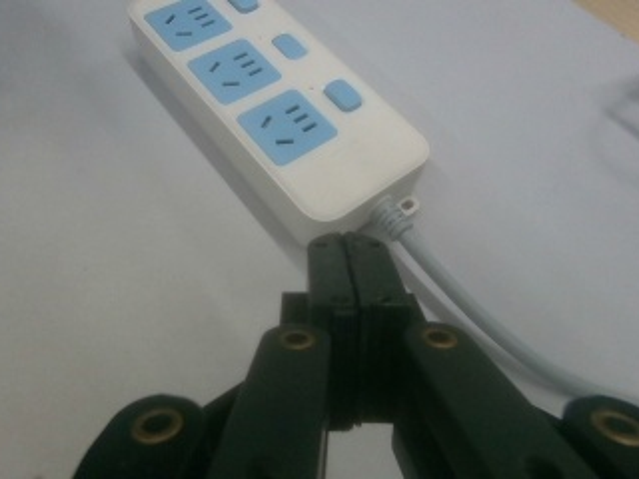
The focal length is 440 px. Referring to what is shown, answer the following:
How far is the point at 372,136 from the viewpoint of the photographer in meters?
0.20

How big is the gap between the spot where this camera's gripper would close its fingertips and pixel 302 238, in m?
0.08

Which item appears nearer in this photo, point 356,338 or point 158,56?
point 356,338

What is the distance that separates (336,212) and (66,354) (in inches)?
4.75

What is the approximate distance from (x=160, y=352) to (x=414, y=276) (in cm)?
11.4

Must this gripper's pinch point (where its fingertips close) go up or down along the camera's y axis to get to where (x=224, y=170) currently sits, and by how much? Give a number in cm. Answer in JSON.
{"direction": "up", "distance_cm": 4.1}

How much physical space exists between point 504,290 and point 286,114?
5.04 inches

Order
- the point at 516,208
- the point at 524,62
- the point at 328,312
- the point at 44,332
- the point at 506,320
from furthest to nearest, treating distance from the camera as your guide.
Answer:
the point at 524,62 → the point at 516,208 → the point at 506,320 → the point at 44,332 → the point at 328,312

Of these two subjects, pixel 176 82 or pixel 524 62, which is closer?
pixel 176 82

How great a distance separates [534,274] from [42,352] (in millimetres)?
216

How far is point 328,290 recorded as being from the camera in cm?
8.7

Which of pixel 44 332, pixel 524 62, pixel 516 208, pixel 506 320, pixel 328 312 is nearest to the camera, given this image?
pixel 328 312

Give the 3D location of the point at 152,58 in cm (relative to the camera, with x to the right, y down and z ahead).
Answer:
(-8.7, -9.4, 22.2)

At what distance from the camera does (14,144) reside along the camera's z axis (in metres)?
0.21

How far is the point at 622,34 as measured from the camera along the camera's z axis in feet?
0.98

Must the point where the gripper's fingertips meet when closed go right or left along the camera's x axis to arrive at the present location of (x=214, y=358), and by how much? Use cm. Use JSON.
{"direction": "left", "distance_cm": 4.7}

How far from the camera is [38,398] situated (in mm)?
159

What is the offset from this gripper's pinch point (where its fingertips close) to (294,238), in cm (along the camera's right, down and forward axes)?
(-1.7, -0.7, 8.9)

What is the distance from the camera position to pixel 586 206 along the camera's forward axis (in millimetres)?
229

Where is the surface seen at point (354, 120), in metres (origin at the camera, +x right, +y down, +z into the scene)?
(0.016, -0.054, 0.199)

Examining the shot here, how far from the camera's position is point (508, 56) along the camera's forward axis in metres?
0.28

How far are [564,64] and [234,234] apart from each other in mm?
236

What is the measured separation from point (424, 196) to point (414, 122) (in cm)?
4.8

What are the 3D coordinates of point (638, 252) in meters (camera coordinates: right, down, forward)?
(0.158, 0.006, 0.220)

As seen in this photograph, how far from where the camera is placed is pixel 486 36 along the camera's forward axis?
283mm

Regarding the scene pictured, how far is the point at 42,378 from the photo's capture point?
6.37 inches

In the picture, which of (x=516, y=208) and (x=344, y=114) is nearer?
(x=344, y=114)
